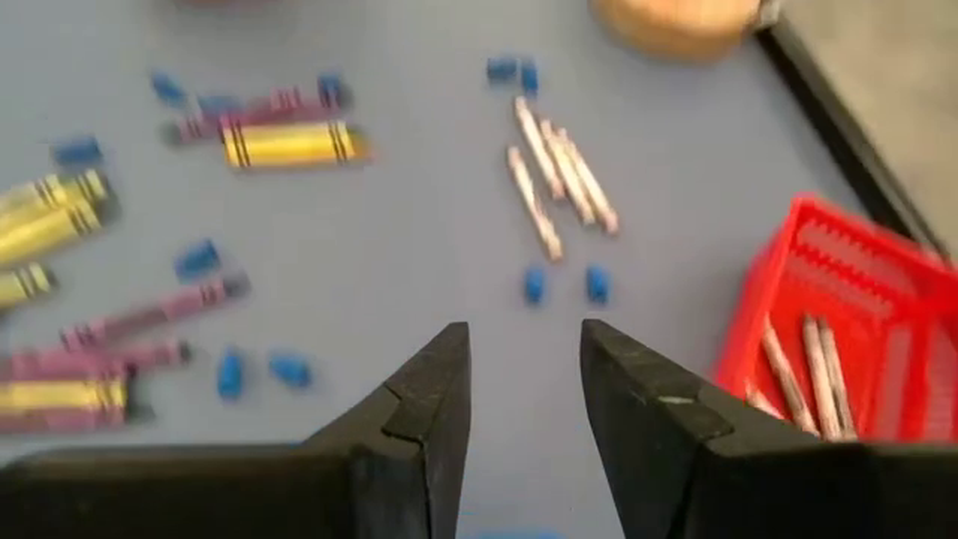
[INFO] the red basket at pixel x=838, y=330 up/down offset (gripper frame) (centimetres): 8.8 down
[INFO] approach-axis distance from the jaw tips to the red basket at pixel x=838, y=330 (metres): 0.176
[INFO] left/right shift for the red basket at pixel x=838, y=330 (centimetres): 21.5 right
